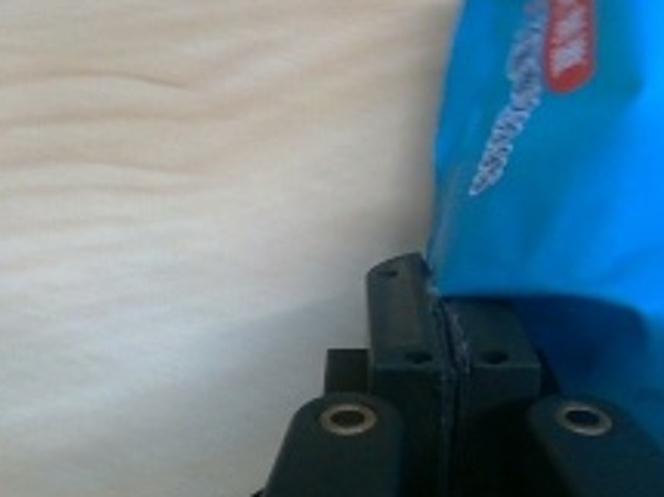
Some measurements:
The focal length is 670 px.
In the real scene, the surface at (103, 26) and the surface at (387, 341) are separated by 132 mm, point to point.
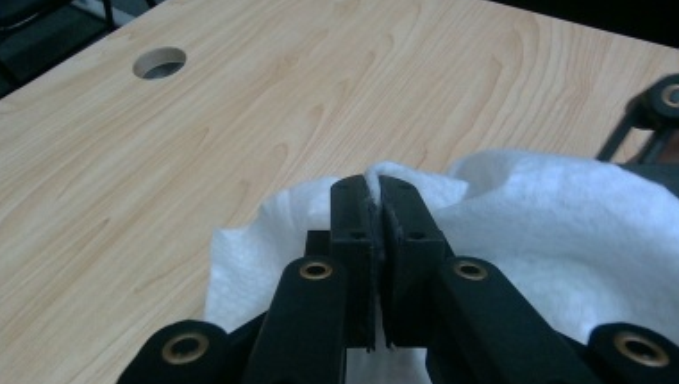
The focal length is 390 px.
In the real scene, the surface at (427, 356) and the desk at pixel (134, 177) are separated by 264 mm, point to point.
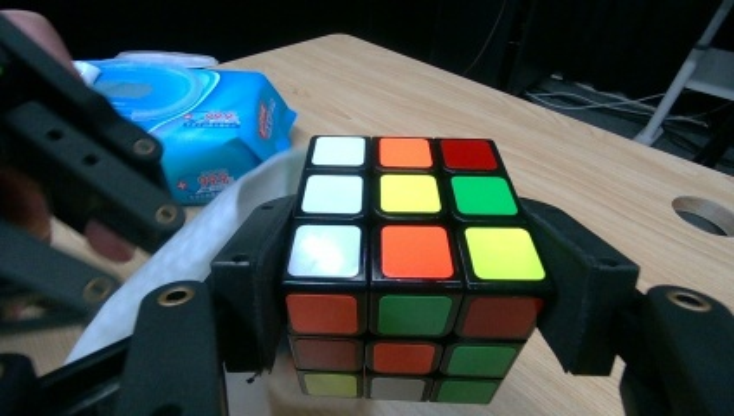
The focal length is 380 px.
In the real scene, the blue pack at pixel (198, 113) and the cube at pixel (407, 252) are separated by 256 mm, point to point.
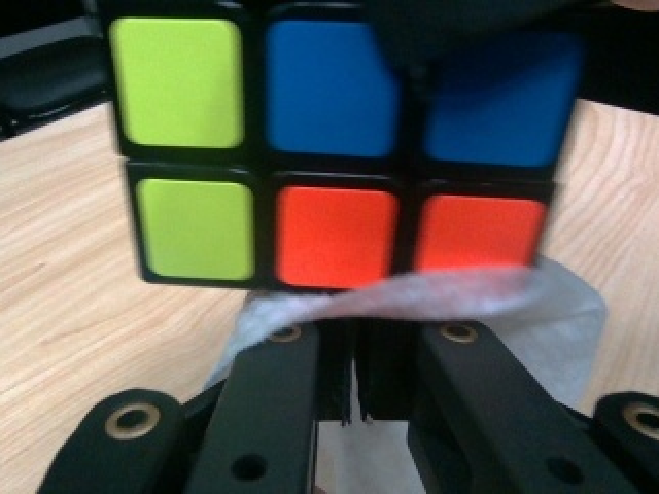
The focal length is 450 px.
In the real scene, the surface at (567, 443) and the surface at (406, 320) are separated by 32 mm, point to point.
